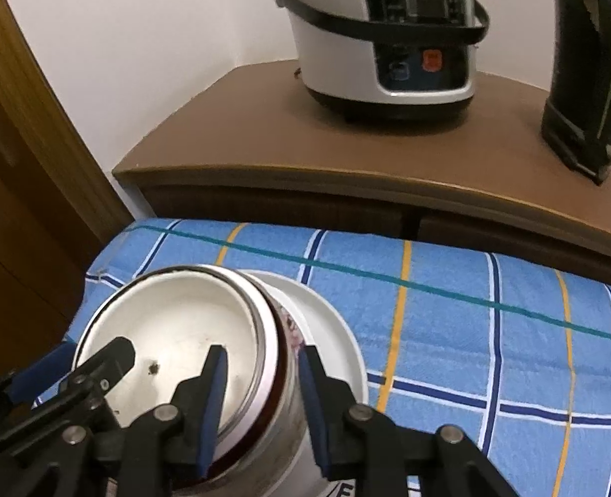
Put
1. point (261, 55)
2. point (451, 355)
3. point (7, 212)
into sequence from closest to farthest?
point (451, 355) → point (7, 212) → point (261, 55)

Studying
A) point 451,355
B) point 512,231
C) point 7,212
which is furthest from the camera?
point 7,212

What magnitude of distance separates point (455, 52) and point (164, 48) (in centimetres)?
42.0

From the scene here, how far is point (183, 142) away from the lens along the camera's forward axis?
0.355 m

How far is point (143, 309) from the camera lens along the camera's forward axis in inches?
6.29

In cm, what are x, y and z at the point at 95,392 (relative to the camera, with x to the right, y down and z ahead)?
(-7.9, 5.5, 8.8)

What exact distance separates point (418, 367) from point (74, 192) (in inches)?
15.76

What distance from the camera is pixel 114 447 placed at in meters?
0.056

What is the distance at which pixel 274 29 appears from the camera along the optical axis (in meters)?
0.504

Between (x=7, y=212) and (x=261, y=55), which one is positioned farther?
(x=261, y=55)

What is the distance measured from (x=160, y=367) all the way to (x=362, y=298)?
0.150 meters

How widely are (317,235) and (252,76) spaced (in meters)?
0.399

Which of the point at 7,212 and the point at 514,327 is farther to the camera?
the point at 7,212

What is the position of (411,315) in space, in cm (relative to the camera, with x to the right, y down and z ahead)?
(7.8, 4.7, 21.1)

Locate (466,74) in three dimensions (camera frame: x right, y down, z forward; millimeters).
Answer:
(170, -178, 246)

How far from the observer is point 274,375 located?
0.112 m

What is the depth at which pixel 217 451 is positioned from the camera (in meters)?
0.091

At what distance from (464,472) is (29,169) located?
17.80 inches

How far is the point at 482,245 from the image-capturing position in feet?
0.846

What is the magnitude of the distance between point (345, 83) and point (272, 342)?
0.252 metres

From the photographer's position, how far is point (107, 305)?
14.6cm

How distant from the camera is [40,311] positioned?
0.406 meters

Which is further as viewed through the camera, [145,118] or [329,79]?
[145,118]
